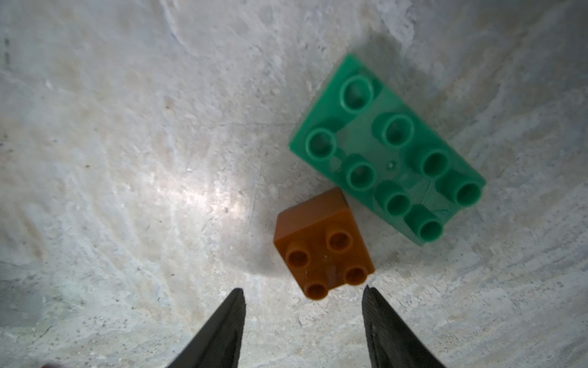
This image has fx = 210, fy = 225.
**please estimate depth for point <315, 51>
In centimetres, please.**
Around 7.5 centimeters

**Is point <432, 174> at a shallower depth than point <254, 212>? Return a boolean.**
True

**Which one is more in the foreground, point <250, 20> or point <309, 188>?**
Point <250, 20>

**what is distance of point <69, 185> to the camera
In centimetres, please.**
Around 9.1 centimeters

